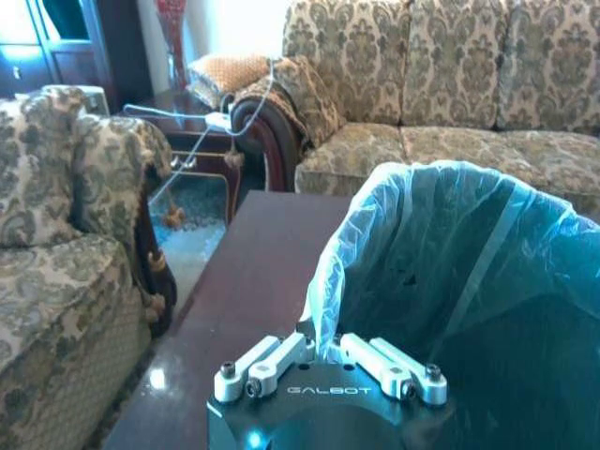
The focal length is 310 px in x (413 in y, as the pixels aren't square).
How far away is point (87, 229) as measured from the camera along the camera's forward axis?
1048 millimetres

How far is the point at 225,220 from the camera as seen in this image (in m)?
1.816

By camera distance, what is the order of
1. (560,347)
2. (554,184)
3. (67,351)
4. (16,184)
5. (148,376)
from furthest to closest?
(554,184) > (16,184) > (67,351) > (148,376) > (560,347)

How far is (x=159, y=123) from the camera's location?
1714mm

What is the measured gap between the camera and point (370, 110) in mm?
1840

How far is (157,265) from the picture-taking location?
4.036 feet

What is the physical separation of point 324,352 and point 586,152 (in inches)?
73.88

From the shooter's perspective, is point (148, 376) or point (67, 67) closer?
point (148, 376)

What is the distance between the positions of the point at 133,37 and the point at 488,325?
2.629 metres

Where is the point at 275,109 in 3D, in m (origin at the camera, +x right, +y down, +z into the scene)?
(-0.135, -0.406, 1.416)

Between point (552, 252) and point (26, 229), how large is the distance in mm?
1274

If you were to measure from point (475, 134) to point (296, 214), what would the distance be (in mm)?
1220

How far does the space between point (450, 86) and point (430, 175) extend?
5.911 ft

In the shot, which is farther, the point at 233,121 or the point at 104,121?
the point at 233,121

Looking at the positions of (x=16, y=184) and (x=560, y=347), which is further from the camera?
(x=16, y=184)

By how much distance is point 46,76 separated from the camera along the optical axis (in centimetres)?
209.9

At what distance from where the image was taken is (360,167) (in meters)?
1.406

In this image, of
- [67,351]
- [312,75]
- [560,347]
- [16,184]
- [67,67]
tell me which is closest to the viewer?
[560,347]

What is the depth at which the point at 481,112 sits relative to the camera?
5.745 ft

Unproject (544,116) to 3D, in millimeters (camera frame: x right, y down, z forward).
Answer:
(1339, -454, 1685)

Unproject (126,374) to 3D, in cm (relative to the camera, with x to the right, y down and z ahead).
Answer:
(-66.0, 41.5, 111.5)

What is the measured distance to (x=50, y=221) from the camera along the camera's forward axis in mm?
956

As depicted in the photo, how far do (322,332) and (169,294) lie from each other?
1.294 meters
